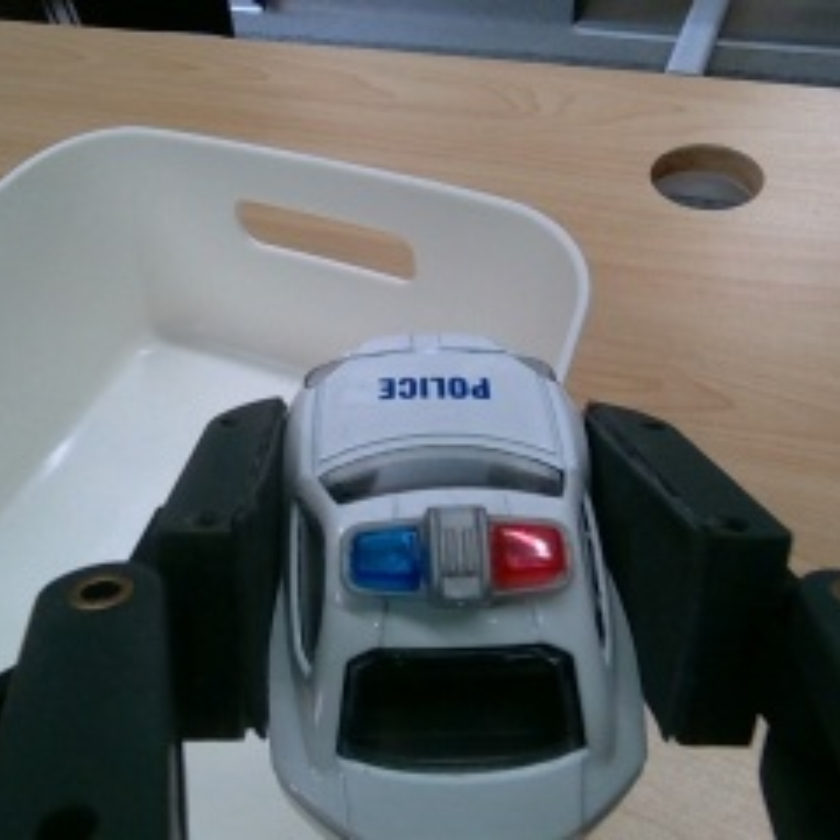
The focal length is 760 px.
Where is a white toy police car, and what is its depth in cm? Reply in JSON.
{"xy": [456, 701], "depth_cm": 7.8}
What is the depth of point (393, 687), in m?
0.078
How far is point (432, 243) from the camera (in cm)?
23.8
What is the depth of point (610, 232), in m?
0.339
